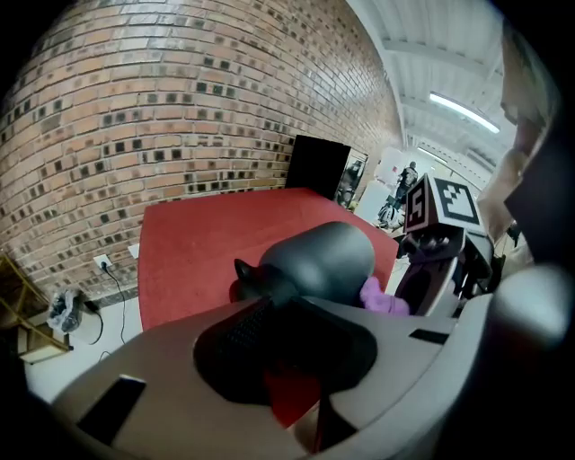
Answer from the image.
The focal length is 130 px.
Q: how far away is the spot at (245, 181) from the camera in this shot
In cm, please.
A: 81.6 centimeters
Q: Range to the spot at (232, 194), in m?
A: 0.527 meters
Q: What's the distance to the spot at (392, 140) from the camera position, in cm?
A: 249.5 centimeters
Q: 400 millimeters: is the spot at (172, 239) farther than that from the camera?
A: No
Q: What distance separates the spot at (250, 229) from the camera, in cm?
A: 36.7 centimeters
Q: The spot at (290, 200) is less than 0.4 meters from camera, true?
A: No
